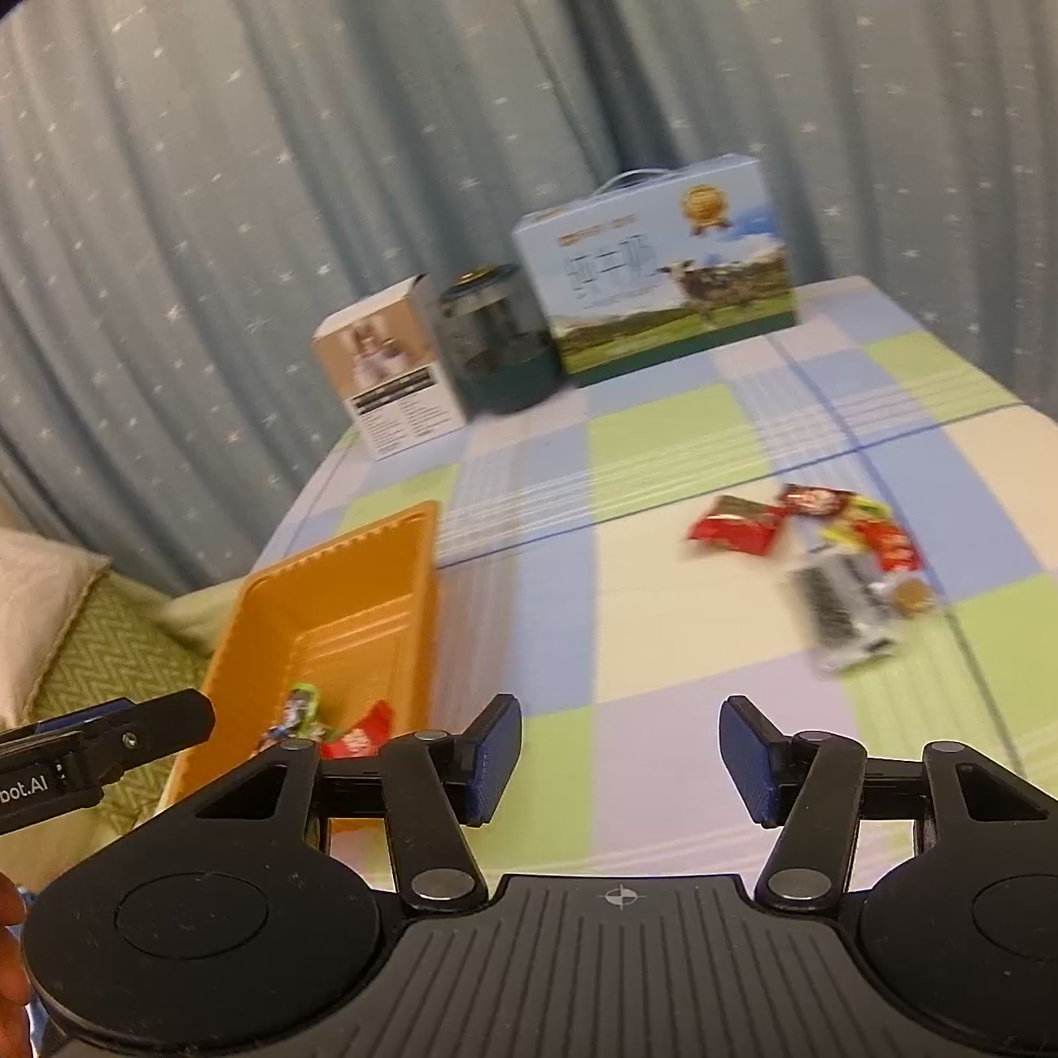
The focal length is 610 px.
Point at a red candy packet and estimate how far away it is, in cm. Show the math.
Location: (736, 523)
Edges: (703, 516), (778, 533)
Size in pixels = √((778 - 703)² + (533 - 516)²) = 77 px
Real size ≈ 5.3 cm
Distance from the camera = focal length · real size / size in pixels = 610 · 5.3 / 77 = 42.0 cm
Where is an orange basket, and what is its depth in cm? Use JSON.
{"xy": [343, 618], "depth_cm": 50.9}
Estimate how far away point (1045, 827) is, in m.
0.06
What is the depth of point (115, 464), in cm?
93.6
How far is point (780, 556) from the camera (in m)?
0.41
